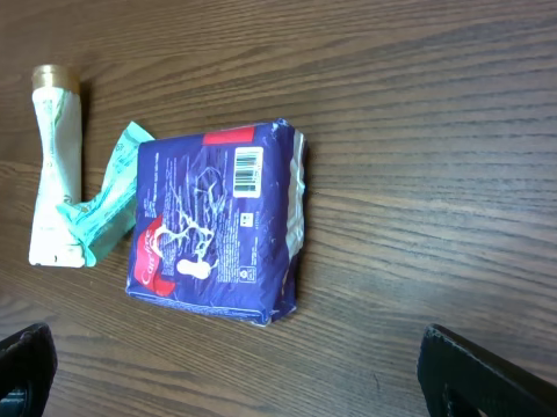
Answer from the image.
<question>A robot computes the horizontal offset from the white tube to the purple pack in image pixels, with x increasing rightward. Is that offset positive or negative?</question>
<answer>positive</answer>
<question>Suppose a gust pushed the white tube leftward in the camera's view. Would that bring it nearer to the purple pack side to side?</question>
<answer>no</answer>
